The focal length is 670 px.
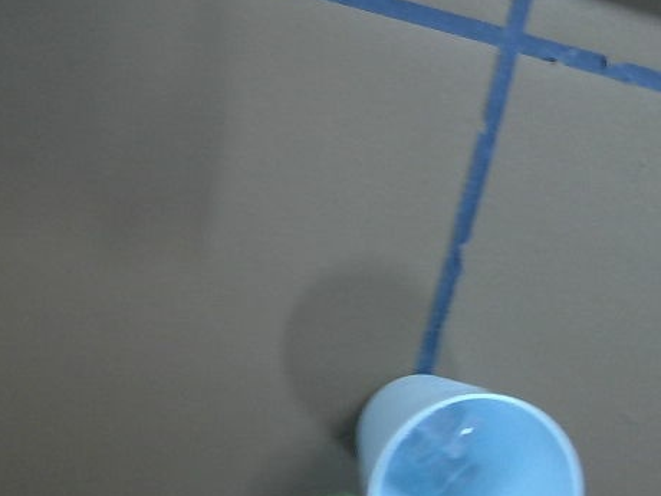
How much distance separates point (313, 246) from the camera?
31.7cm

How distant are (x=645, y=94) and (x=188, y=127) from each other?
223mm

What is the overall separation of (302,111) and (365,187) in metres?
0.05

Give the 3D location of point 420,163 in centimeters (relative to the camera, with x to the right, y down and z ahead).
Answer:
(4.3, -4.1, 32.2)

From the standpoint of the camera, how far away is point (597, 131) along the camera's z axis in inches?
13.12

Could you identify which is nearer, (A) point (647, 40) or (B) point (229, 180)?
(B) point (229, 180)

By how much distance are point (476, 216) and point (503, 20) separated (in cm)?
9.5

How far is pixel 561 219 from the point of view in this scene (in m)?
0.33

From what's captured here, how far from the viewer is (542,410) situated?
0.33 metres

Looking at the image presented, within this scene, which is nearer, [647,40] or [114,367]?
[114,367]

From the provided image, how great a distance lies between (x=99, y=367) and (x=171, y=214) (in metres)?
0.08

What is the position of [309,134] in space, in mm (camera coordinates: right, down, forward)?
(-10, -54, 315)

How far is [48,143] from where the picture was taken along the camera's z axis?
300mm

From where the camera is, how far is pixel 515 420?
268mm

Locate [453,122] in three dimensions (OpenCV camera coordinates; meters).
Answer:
(0.059, -0.060, 0.324)

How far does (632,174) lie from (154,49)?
0.24 m

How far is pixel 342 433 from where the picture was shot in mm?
319

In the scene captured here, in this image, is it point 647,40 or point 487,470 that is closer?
point 487,470

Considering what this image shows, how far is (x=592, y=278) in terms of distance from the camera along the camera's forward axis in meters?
0.33

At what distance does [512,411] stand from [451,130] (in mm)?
135

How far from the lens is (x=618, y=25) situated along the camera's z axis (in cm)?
33.4
